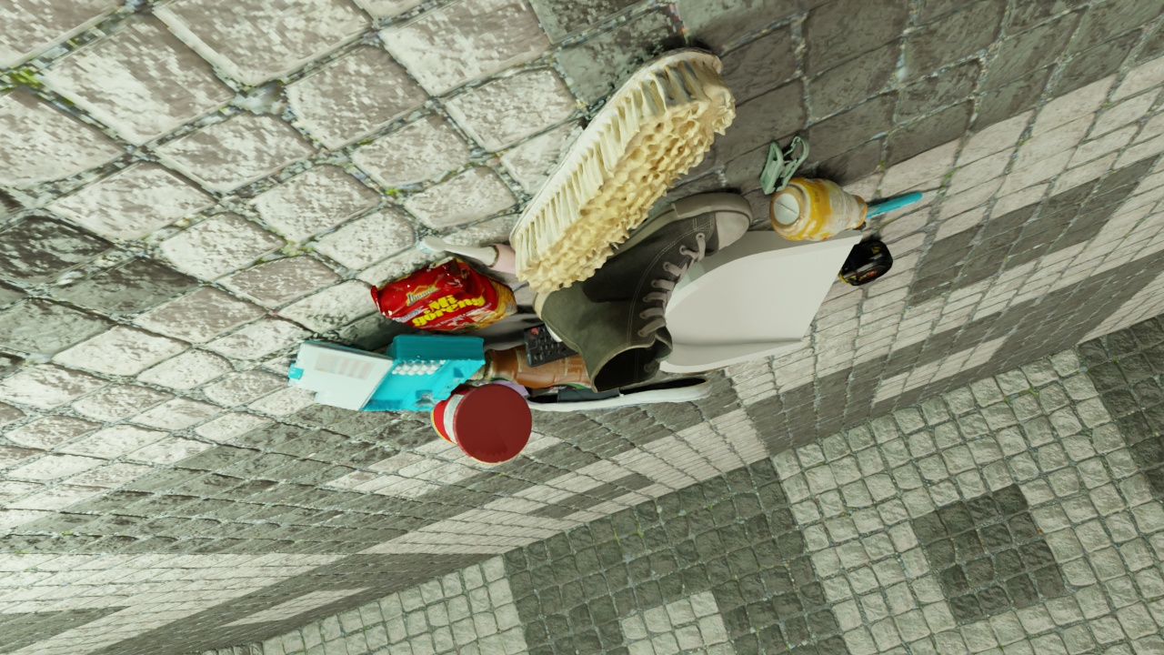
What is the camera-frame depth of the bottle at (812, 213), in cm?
84.9
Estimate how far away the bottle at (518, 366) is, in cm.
98.5
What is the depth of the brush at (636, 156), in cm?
66.8
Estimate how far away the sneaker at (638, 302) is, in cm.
80.7
